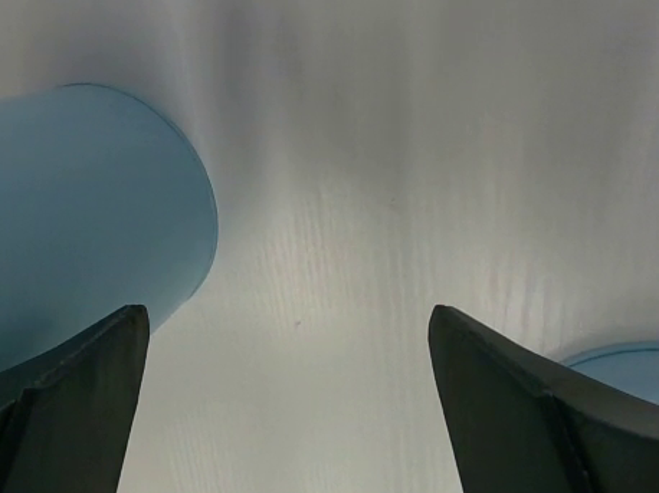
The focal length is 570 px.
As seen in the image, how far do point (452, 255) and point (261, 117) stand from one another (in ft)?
0.276

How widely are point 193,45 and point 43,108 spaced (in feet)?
0.184

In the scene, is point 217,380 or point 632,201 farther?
point 217,380

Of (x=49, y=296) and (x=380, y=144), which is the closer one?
(x=49, y=296)

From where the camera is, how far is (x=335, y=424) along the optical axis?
0.246m

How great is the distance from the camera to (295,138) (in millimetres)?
201

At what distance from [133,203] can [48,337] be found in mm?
52

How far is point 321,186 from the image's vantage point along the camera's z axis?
206mm

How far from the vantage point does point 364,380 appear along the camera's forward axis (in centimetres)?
23.3

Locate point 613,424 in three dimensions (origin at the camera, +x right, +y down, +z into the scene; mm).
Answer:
(36, 22, 73)

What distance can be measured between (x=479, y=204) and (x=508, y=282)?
30 mm

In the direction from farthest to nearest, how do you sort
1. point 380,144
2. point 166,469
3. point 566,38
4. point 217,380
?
point 166,469, point 217,380, point 380,144, point 566,38

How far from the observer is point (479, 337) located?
0.385ft

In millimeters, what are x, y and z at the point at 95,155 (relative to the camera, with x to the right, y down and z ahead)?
(-73, -28, 170)

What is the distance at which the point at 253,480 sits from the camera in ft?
0.893

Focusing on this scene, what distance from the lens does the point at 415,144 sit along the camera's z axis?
7.53 inches

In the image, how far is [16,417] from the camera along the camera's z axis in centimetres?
7.8

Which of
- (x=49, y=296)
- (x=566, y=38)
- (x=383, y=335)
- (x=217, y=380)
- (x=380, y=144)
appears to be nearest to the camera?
(x=49, y=296)

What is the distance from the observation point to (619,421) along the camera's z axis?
0.245ft

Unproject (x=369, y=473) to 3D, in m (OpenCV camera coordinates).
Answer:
(0.017, 0.101, 0.251)

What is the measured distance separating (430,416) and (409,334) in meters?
0.038

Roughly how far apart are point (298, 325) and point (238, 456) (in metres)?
0.085

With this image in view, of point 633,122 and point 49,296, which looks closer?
point 49,296
